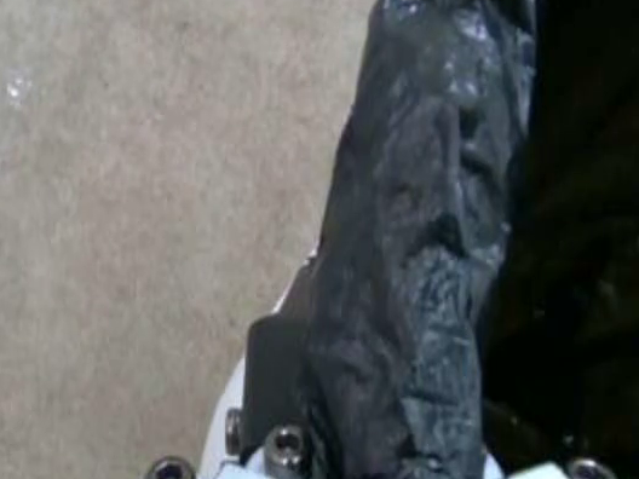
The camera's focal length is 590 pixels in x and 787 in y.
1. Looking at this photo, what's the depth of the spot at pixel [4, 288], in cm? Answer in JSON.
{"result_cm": 45.3}
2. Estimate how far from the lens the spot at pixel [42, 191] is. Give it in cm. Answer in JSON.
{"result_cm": 50.3}
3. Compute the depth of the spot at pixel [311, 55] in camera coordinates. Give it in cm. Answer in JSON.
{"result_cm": 69.0}
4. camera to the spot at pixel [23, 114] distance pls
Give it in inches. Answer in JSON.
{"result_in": 21.0}
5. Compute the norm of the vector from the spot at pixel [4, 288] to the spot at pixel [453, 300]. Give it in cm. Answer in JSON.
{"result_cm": 44.9}
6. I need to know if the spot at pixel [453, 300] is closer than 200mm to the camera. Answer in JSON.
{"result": true}
